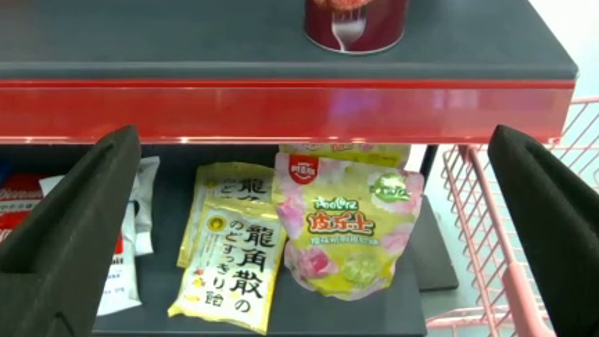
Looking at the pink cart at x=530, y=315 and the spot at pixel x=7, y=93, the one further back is the pink cart at x=530, y=315.
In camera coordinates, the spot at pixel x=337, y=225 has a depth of 0.54 m.
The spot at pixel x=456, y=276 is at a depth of 1.25 m.
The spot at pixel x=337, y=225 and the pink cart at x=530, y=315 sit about 0.22 m from each other.
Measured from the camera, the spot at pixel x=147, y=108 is 0.27 m away.
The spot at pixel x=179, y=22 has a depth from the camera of 0.30 m.
